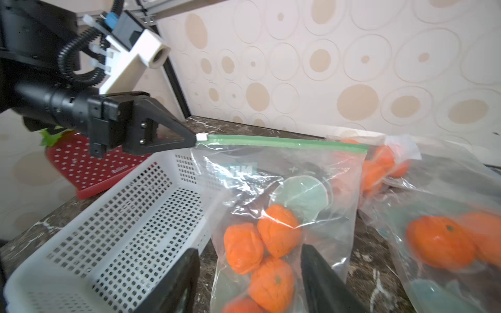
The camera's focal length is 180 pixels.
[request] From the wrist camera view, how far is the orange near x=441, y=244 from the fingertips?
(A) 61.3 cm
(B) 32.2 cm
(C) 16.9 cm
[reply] B
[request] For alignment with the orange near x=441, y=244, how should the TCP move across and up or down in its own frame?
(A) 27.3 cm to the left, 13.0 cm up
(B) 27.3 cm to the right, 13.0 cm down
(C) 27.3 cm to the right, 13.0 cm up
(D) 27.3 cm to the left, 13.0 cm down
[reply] B
